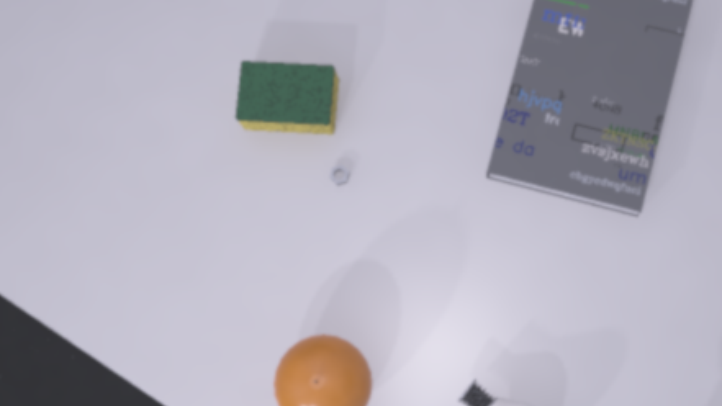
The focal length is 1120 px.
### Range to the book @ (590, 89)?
approx. 1008 mm

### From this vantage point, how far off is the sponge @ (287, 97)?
approx. 1021 mm

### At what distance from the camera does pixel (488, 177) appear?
approx. 1025 mm

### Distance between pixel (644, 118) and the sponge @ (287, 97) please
approx. 322 mm

